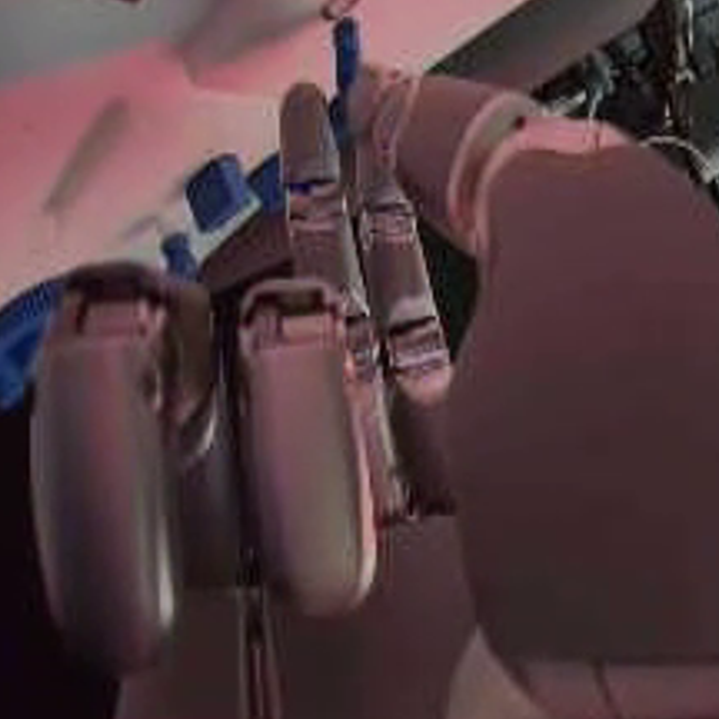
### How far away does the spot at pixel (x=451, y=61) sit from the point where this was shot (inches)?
9.2in

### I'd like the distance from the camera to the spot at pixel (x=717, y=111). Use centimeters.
98.8cm

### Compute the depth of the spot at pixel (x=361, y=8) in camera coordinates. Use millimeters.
121mm

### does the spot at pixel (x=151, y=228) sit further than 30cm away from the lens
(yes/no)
no

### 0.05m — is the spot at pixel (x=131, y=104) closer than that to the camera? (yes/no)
no

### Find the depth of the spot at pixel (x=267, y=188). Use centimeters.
20.2cm

